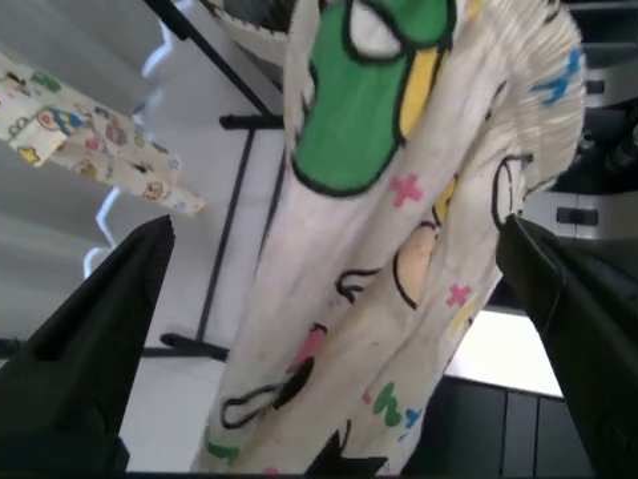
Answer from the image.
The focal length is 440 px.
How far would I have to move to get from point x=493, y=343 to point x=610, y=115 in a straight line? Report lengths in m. approx 0.201 m
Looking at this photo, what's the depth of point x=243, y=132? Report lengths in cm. It's 138.6 cm away.
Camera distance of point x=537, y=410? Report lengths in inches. The depth is 11.5 in.
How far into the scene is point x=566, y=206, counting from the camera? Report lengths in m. Roughly 0.337 m from the viewpoint.
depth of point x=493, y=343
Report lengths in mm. Depth: 305 mm.
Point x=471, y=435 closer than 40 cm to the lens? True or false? True.
